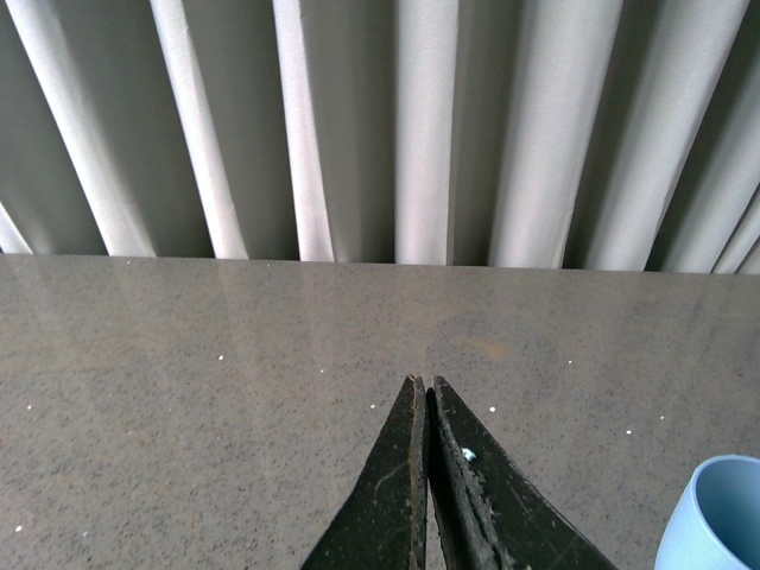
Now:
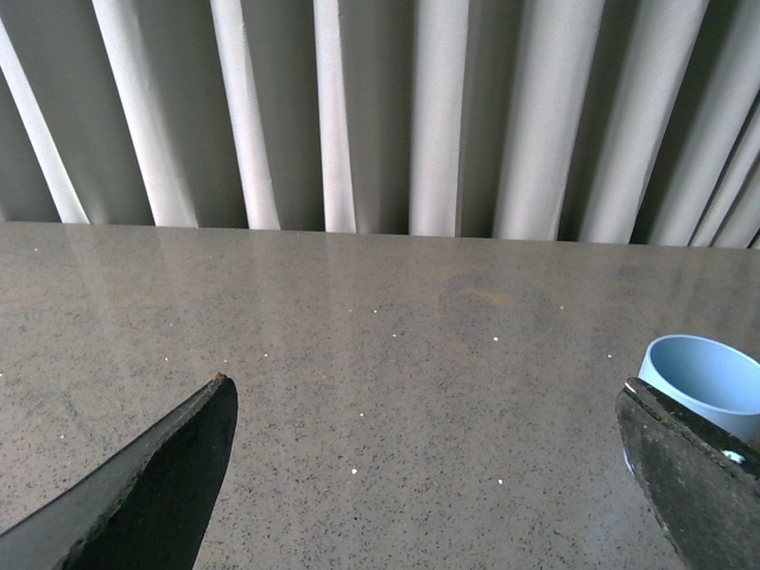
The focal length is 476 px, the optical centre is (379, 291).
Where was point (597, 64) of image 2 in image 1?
[613, 70]
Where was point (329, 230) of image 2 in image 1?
[304, 259]
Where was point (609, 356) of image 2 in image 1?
[628, 433]
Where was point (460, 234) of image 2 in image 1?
[452, 262]
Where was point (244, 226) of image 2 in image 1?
[208, 254]
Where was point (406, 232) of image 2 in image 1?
[392, 259]
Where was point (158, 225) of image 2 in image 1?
[111, 254]
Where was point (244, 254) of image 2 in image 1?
[204, 293]
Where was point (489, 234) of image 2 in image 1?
[486, 261]
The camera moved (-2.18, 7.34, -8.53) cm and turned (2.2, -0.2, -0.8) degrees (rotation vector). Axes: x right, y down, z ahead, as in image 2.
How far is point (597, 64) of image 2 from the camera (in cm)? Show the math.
Same point in image 1: (613, 70)
Lens distortion: small
Corrected for the turn = (613, 70) rotated by (-2.2, 0.2, 0.8) degrees = (614, 95)
Shift in y = 95 − 64 = 31 px
Pixels from centre = 95 − 291 = -196 px
Depth = (focal length × move down − pixels from centre × move ahead) / shift = (476 × 7.34 − (-196) × (-8.53)) / 31 = (3493.84 − 1671.88) / 31 = 1821.96 / 31 = 58.8 cm
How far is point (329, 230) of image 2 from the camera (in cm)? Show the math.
Same point in image 1: (304, 259)
Lens distortion: small
Corrected for the turn = (304, 259) rotated by (-2.2, 0.2, 0.8) degrees = (306, 276)
Shift in y = 276 − 230 = 46 px
Pixels from centre = 276 − 291 = -15 px
Depth = (focal length × move down − pixels from centre × move ahead) / shift = (476 × 7.34 − (-15) × (-8.53)) / 46 = (3493.84 − 127.95) / 46 = 3365.89 / 46 = 73.2 cm
